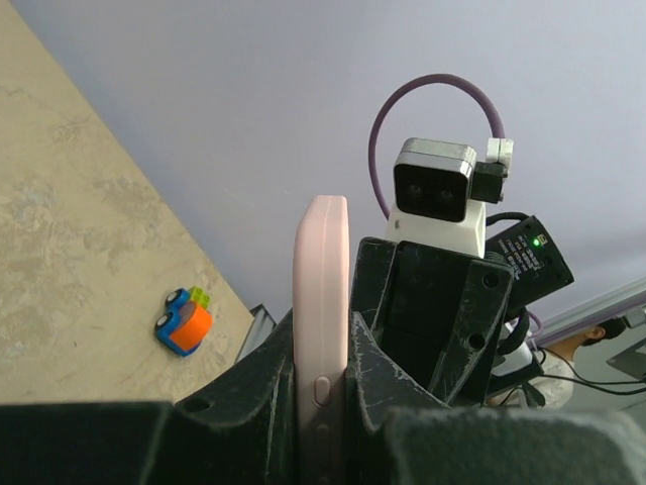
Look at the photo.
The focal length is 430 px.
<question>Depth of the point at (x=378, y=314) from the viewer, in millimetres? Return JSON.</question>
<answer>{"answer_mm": 231}</answer>
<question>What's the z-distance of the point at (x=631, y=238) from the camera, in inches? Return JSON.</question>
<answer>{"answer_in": 27.9}</answer>
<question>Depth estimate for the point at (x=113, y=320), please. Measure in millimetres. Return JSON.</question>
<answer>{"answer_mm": 529}</answer>
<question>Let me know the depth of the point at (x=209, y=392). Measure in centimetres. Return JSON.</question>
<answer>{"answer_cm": 8.1}</answer>
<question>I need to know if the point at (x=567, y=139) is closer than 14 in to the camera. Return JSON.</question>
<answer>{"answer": false}</answer>
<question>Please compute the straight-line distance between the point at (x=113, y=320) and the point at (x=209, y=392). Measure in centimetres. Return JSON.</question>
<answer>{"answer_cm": 50.7}</answer>
